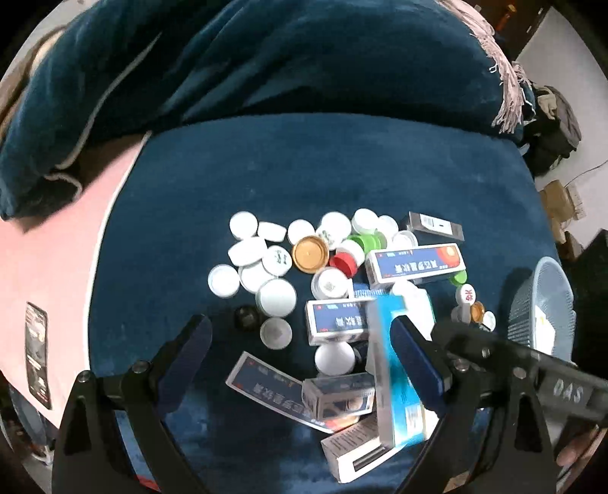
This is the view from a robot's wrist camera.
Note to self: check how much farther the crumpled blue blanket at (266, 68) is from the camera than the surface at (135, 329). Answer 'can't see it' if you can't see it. about 0.065 m
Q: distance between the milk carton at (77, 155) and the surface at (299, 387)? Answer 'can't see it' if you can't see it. can't see it
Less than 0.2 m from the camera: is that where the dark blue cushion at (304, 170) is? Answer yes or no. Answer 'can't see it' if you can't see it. no
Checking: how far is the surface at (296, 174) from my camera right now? about 0.307 m
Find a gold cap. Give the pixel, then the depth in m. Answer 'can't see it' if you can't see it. (310, 253), 0.253 m
